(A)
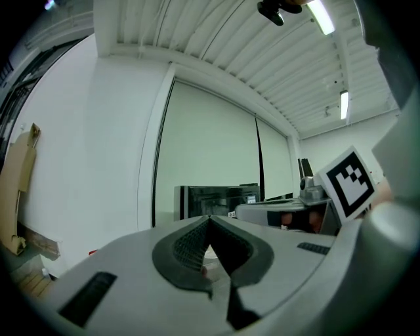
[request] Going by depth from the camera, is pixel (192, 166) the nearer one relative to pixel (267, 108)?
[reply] yep
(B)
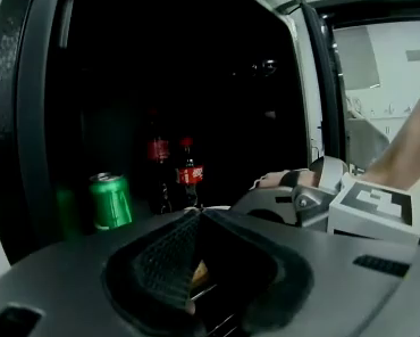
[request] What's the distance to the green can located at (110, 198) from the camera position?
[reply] 0.24 m
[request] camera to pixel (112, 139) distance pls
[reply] 0.36 m
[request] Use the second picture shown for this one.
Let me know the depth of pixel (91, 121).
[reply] 0.32 m
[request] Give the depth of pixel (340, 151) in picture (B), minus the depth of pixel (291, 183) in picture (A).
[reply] -2.41 m
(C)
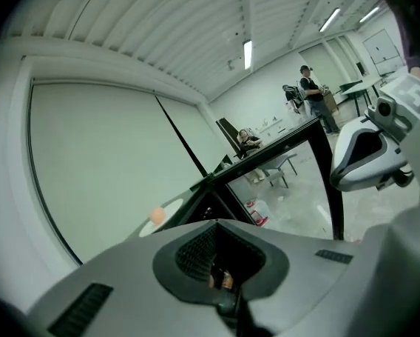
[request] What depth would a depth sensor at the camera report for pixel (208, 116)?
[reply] 3.57 m
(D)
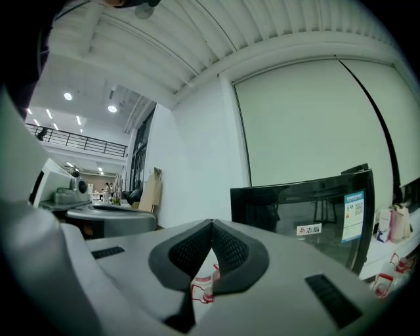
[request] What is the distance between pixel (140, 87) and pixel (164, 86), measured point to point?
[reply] 0.47 m
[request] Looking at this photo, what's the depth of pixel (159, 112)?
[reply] 2.38 m
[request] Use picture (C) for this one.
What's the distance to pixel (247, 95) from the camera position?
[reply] 3.87 m
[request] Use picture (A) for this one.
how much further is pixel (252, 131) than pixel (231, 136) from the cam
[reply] 0.38 m
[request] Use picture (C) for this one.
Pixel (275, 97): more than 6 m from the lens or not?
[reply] nope
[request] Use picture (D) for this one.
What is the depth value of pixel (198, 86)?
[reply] 1.45 m
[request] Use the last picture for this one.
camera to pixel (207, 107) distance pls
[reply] 1.25 m
